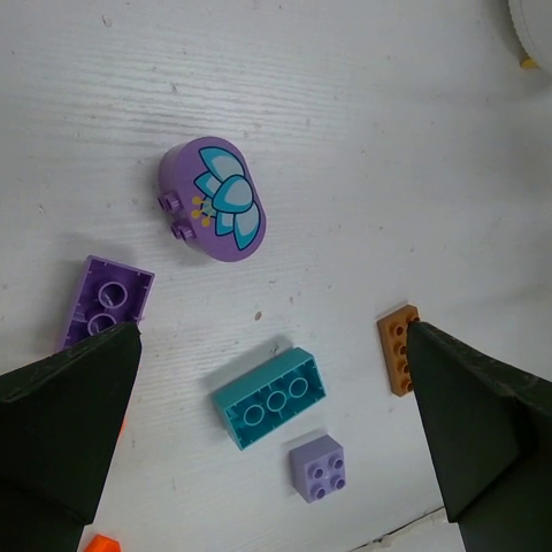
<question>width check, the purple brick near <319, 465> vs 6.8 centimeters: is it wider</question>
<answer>No.</answer>
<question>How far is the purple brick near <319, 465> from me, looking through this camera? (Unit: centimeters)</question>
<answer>29.8 centimeters.</answer>
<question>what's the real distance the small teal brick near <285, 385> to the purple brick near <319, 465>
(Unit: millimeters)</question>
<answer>67 millimeters.</answer>
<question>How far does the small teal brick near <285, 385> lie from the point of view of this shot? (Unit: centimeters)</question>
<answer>27.3 centimeters.</answer>
